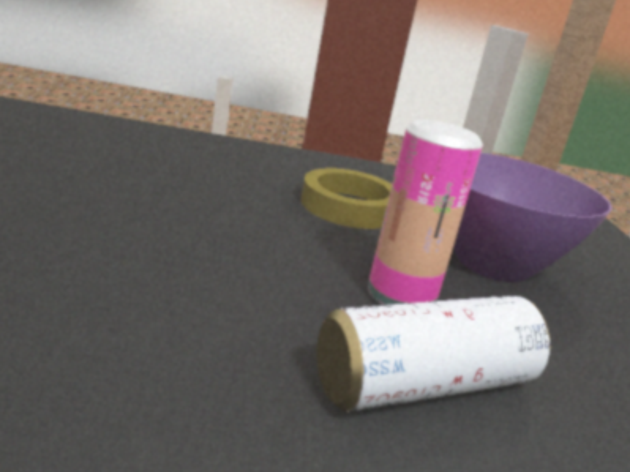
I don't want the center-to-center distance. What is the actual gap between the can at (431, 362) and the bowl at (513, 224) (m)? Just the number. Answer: 0.08
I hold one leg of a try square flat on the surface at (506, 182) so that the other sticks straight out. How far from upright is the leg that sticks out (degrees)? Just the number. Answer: 67
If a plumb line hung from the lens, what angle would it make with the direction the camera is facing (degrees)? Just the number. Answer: 65
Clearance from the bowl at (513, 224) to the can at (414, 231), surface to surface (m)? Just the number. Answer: 0.03
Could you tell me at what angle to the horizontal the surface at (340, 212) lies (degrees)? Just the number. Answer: 90
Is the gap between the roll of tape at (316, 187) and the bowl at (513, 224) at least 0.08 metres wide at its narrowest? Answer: Nope.
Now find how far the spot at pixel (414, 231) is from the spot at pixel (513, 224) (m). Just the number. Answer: 0.10
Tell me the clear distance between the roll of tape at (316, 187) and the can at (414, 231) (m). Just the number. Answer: 0.10
